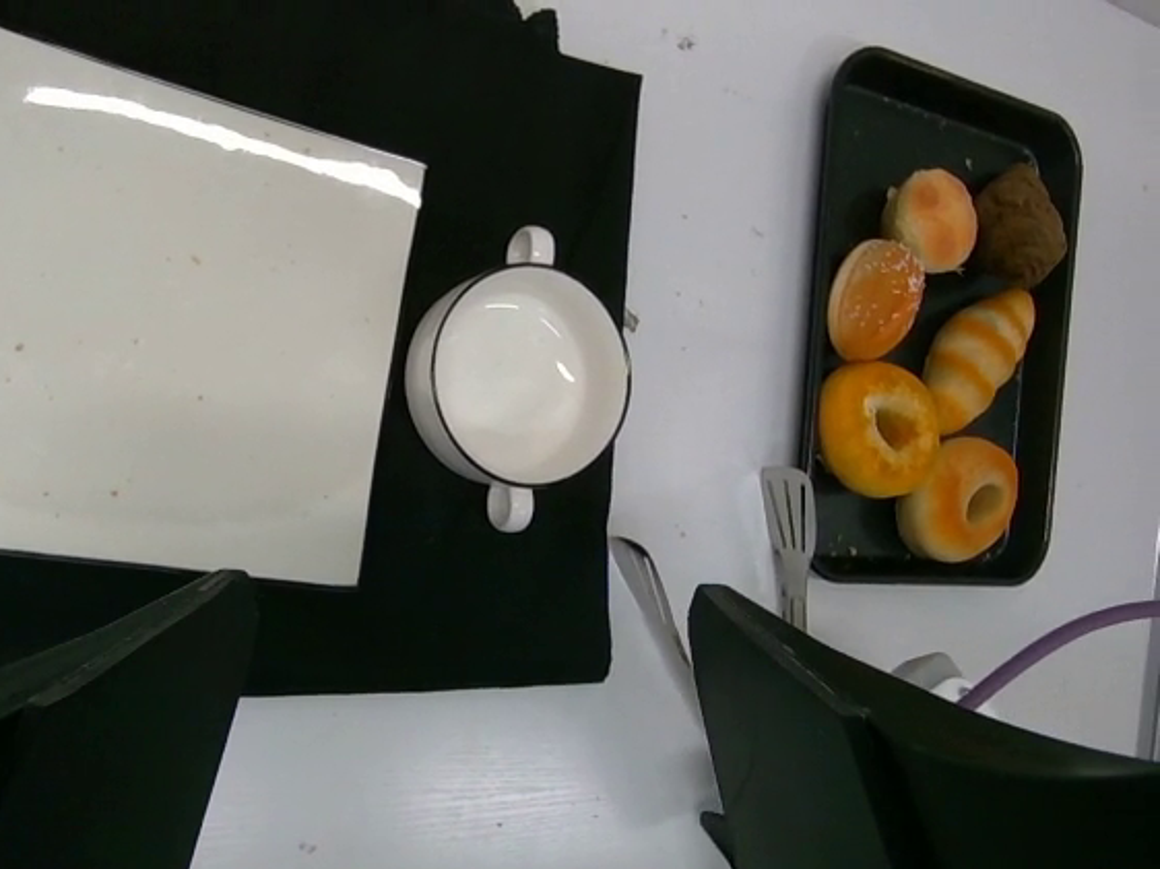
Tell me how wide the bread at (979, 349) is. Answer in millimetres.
57 millimetres

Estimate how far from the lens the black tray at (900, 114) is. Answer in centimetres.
54.7 centimetres

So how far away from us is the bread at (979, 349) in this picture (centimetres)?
54.6 centimetres

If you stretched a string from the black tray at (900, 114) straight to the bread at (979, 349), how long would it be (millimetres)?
169 millimetres

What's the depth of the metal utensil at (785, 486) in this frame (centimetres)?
50.8 centimetres

